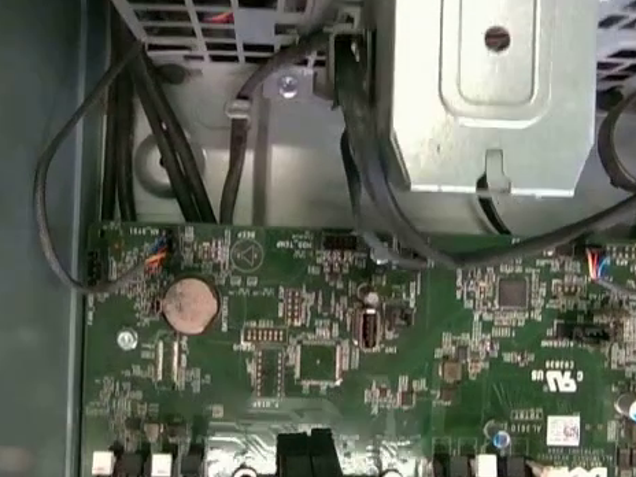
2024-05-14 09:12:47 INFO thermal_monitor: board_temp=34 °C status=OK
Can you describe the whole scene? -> The view looks into an open metal enclosure, where a green circuit board covered with chips and connectors fills the lower part. Above it are a silvery metal housing, several dark cables and a vented panel. The dark tips of what looks like a gripper show at the bottom edge.
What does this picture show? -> It shows the inside of an electronic device's metal case, with a green circuit board, dark cables and a silvery metal cover.
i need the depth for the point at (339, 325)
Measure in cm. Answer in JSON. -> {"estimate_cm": 20.9}
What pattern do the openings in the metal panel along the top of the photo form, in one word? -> Grid
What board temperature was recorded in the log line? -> The recorded board temperature was 34 °C.
